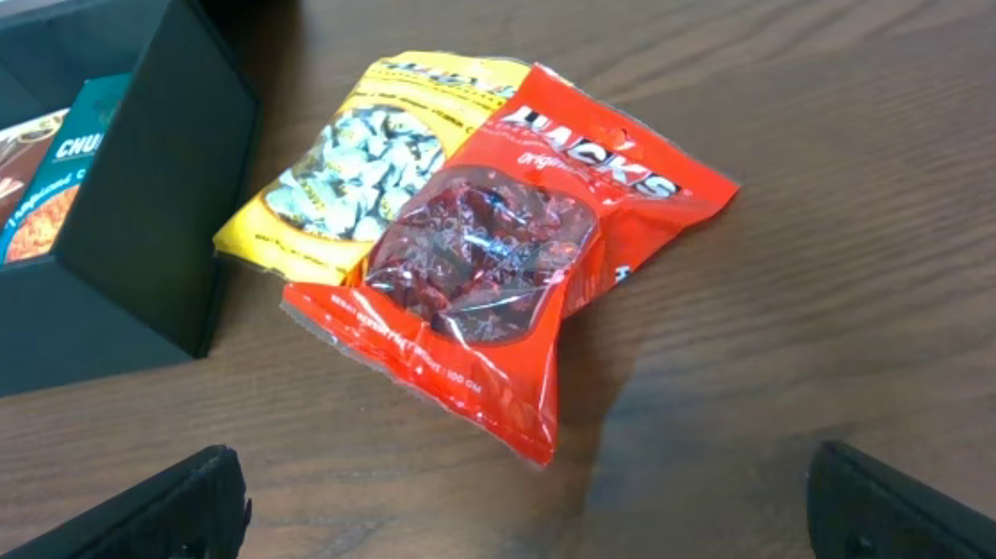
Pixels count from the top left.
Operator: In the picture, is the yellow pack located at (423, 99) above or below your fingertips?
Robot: above
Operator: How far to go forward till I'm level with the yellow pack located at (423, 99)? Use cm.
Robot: ~22.4 centimetres
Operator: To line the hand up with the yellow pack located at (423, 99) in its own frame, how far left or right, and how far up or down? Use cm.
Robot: 4.7 centimetres left / 3.2 centimetres up
